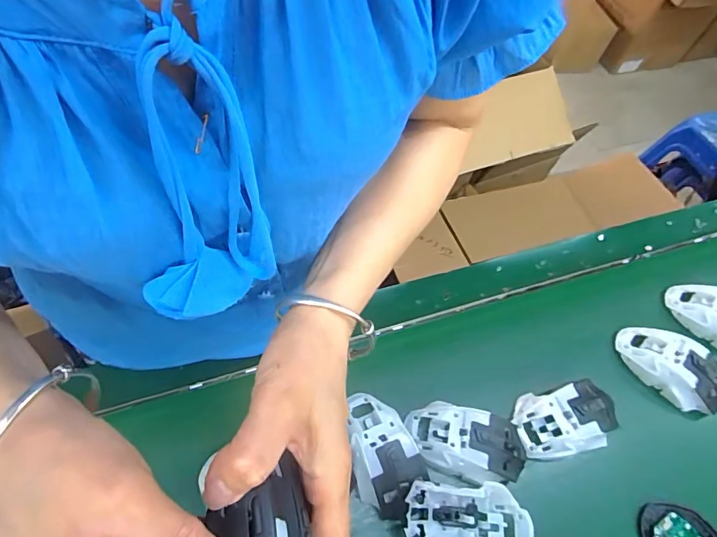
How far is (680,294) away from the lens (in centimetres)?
59.6

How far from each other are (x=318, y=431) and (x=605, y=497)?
39.0cm

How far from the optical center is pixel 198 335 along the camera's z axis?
1.191 feet

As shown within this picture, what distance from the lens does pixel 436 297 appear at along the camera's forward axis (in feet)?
1.841

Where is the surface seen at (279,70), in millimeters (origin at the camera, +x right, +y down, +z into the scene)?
(-32, -79, 174)

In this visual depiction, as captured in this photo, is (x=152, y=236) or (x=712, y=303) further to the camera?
(x=712, y=303)

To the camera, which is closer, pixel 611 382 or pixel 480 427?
pixel 480 427

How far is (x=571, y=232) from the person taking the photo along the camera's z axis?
1.113m

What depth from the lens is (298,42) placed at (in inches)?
6.58

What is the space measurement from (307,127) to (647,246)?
0.602 meters

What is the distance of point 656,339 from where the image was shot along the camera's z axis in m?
0.540

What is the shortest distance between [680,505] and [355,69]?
52.1 cm

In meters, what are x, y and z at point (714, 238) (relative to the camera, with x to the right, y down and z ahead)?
(0.494, -0.043, 0.679)

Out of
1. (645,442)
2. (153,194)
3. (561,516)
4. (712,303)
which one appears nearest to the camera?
(153,194)

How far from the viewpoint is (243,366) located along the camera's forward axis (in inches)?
18.78

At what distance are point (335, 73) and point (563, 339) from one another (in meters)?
0.482

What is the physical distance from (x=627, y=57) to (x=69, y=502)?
8.001 ft

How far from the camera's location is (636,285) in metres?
0.621

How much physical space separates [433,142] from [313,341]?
0.553 feet

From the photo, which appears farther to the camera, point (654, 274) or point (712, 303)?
point (654, 274)

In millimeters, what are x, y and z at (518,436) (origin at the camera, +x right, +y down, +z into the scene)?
(157, 169, 474)

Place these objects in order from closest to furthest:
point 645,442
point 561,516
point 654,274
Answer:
point 561,516 < point 645,442 < point 654,274

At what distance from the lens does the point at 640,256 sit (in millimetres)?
638
